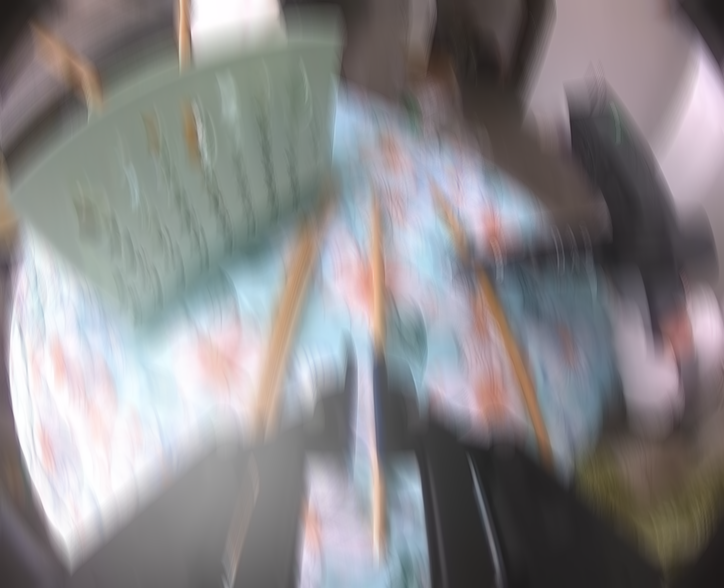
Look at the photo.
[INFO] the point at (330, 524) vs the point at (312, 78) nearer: The point at (330, 524)
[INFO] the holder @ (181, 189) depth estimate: 10.9 centimetres
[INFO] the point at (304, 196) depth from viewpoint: 19.6 centimetres
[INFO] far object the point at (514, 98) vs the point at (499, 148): The point at (514, 98)
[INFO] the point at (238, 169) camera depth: 13.2 centimetres
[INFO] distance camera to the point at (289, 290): 16.5 centimetres
